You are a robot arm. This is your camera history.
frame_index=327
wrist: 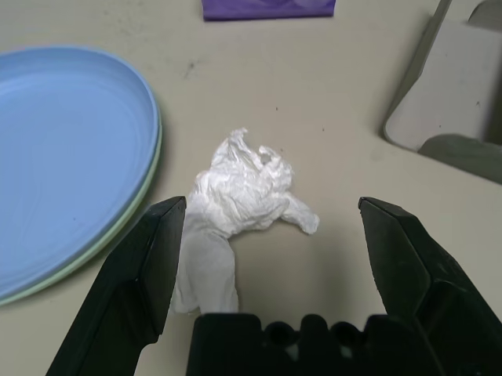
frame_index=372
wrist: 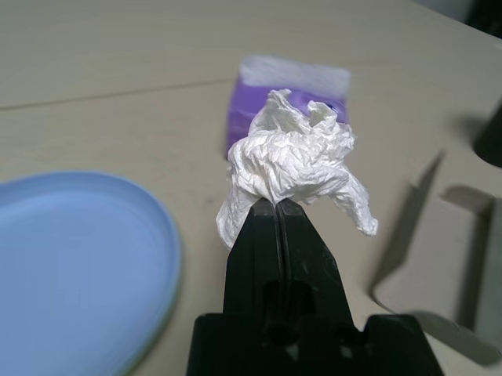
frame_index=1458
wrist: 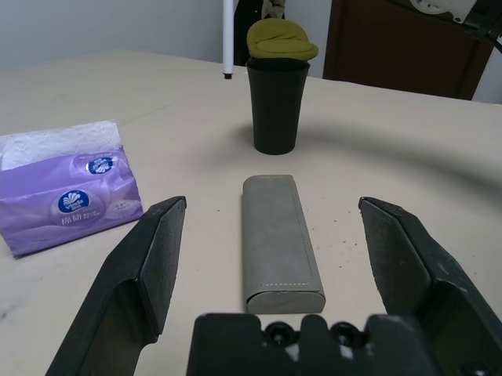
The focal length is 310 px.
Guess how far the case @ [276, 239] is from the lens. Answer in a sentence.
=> The scene depth at the case @ [276, 239] is 259 millimetres.
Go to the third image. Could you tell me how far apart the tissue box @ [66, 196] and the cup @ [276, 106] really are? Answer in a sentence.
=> The 3D distance between the tissue box @ [66, 196] and the cup @ [276, 106] comes to 255 millimetres.
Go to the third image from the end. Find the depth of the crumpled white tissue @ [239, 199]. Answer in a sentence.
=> Relative to the camera, the crumpled white tissue @ [239, 199] sits at a depth of 156 millimetres.
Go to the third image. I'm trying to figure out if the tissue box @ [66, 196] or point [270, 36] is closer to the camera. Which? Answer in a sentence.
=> Of the tissue box @ [66, 196] and point [270, 36], nearest the camera position is the tissue box @ [66, 196].
